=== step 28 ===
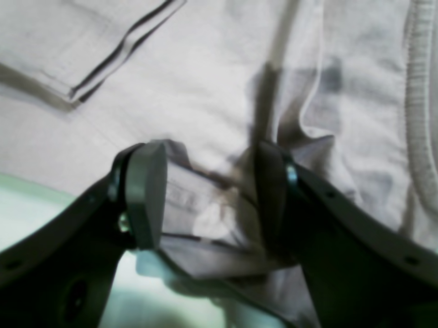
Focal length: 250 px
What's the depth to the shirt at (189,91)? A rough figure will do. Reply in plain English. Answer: Around 11 cm.
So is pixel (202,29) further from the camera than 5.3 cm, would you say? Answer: yes
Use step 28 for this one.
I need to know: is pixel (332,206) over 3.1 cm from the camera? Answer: yes
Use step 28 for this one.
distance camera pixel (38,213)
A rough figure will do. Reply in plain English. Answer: Depth: 13 cm.
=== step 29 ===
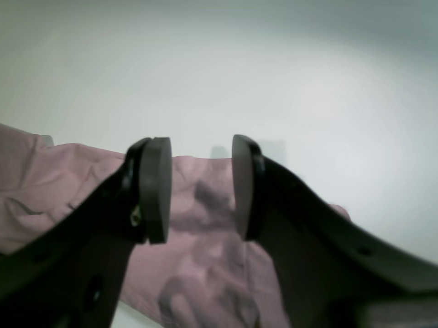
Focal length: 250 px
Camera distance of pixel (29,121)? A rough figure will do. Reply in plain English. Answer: About 29 cm.
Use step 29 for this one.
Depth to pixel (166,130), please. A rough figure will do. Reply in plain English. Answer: Approximately 29 cm.
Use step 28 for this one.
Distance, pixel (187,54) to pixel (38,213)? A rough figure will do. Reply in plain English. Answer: About 11 cm.
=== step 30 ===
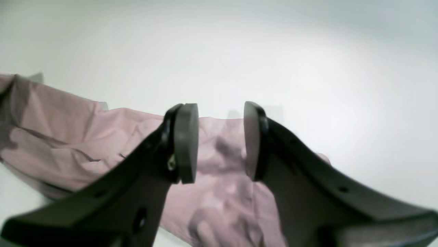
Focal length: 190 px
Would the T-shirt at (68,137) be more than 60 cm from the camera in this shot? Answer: no
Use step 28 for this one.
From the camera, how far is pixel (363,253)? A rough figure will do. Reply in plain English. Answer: Estimated at 6 cm.
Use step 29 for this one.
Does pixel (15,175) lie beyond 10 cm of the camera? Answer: yes
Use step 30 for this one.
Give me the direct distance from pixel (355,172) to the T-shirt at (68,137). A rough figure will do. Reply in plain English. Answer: They're about 41 cm apart.
